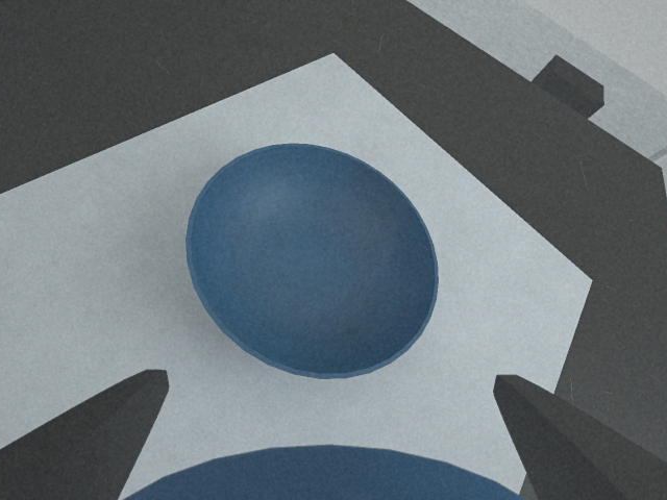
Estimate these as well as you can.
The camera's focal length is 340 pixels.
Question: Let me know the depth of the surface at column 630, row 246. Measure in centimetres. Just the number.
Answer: 45.2

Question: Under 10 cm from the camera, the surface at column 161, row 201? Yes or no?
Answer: no

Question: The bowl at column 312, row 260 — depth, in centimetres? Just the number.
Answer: 28.5

